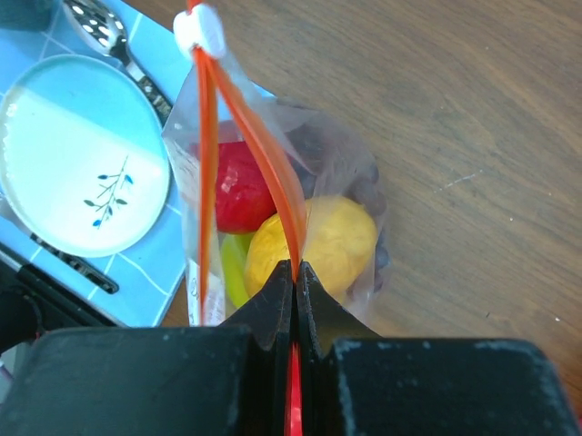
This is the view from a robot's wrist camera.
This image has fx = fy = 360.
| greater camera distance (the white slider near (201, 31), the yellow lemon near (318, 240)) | The yellow lemon. |
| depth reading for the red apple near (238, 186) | 8.6 inches. |
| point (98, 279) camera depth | 15.9 inches. |
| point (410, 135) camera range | 12.7 inches. |
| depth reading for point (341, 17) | 12.4 inches. |
